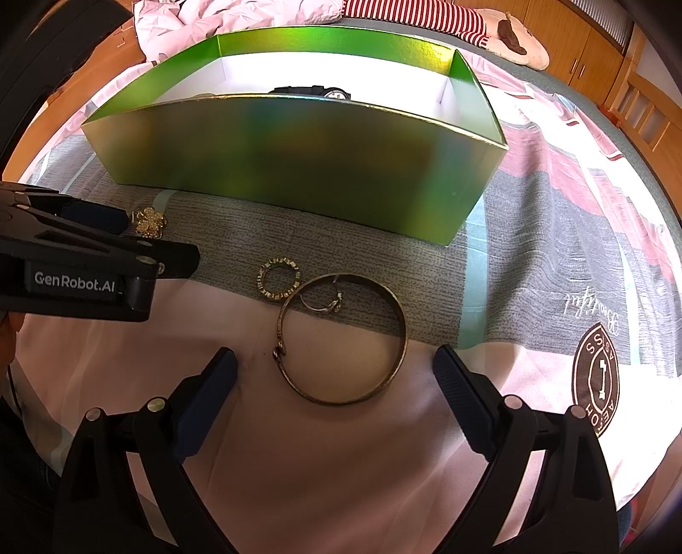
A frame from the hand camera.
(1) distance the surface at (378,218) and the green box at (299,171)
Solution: ~4.8 centimeters
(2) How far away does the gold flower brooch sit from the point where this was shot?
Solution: ~13.1 centimeters
